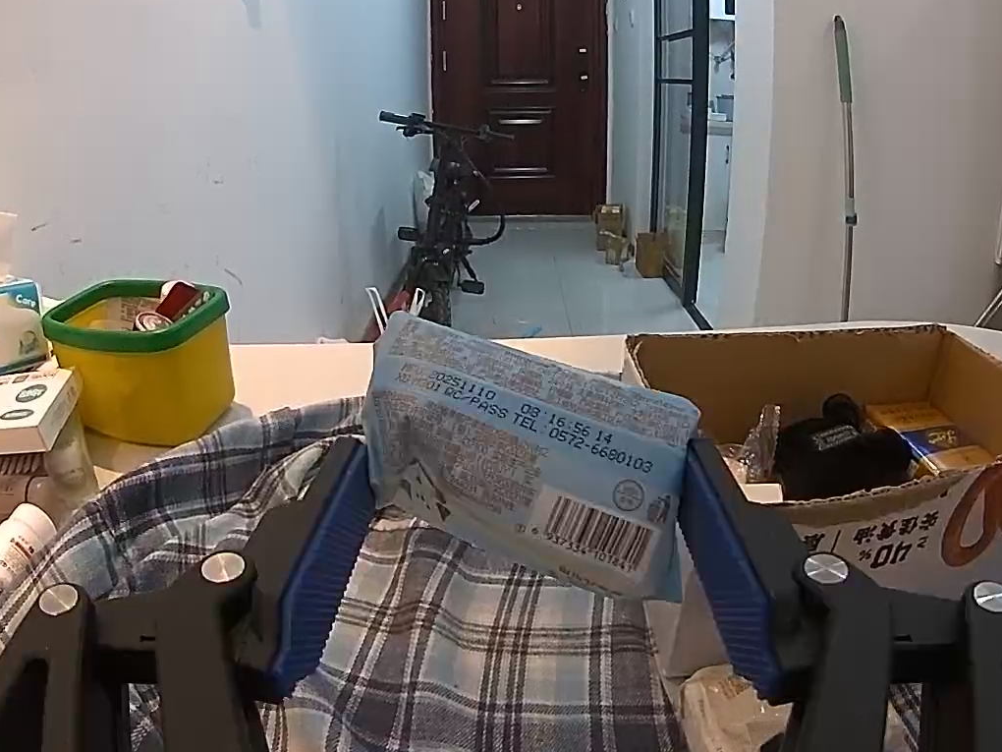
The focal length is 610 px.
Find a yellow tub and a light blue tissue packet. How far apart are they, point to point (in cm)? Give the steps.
Yellow tub: pixel (151, 383), depth ≈ 33.3 cm
Light blue tissue packet: pixel (526, 433), depth ≈ 10.9 cm
Difference across the image ≈ 24.2 cm
Depth difference = 33.3 - 10.9 = 22.4 cm
Straight-line distance = √(difference across the image² + depth difference²) = √(24.2² + 22.4²) = 33.0 cm
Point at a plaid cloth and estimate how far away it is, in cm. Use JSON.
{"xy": [485, 690], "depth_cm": 20.1}
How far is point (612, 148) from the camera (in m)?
4.01
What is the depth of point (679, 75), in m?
2.62
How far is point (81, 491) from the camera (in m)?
0.28
